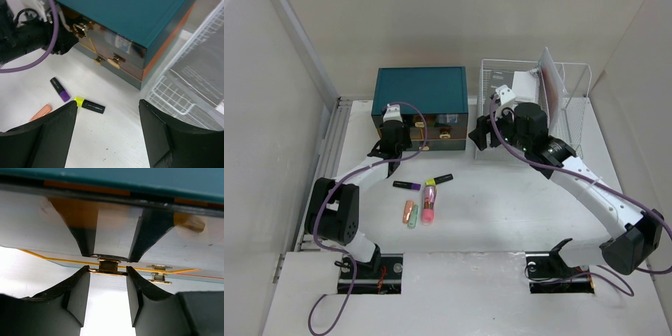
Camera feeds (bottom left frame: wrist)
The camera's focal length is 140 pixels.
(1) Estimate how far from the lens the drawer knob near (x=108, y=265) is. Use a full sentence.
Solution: From the lens, the drawer knob near (x=108, y=265) is about 14 cm away.
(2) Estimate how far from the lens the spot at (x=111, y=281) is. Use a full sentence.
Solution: From the lens, the spot at (x=111, y=281) is about 25 cm away.
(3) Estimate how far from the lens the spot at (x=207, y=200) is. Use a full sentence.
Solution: From the lens, the spot at (x=207, y=200) is about 5 cm away.
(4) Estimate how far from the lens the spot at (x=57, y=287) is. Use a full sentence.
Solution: From the lens, the spot at (x=57, y=287) is about 9 cm away.
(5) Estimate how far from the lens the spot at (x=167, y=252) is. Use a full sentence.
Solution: From the lens, the spot at (x=167, y=252) is about 10 cm away.
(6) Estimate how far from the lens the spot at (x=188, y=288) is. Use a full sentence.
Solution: From the lens, the spot at (x=188, y=288) is about 26 cm away.
